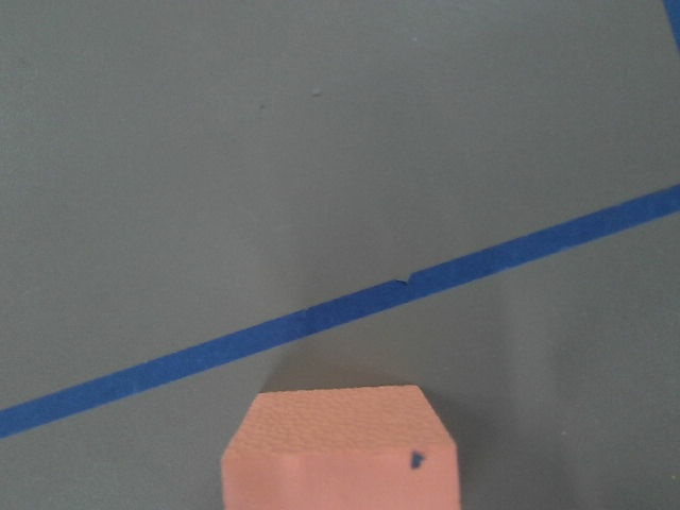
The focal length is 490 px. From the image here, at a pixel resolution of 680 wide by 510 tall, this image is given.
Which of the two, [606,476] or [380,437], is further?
[606,476]

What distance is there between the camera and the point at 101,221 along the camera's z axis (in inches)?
7.23

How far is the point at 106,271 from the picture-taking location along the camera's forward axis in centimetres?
18.4

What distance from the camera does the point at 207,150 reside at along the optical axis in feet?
0.604

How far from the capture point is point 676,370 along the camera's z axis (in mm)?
187

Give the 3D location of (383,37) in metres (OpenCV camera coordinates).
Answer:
(0.016, -0.082, 0.185)

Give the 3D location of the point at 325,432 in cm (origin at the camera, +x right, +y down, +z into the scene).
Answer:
(-0.4, 5.0, 13.9)

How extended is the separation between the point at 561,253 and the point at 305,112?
0.110 meters

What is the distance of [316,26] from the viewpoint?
0.185 meters

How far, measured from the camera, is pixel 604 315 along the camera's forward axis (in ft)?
0.612

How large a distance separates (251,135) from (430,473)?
0.425 ft

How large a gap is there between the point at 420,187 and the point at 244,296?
7.8 cm

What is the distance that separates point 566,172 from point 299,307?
0.113 metres

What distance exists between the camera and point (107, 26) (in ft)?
0.602

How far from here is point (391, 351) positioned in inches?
7.30

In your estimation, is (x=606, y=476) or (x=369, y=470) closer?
(x=369, y=470)

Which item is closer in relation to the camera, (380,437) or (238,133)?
(380,437)

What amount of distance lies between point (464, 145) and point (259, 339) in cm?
10.6

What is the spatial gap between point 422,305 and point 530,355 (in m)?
0.045

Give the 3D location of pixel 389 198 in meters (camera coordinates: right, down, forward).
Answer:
(0.019, -0.022, 0.185)

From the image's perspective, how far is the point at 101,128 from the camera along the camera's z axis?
18.4 cm
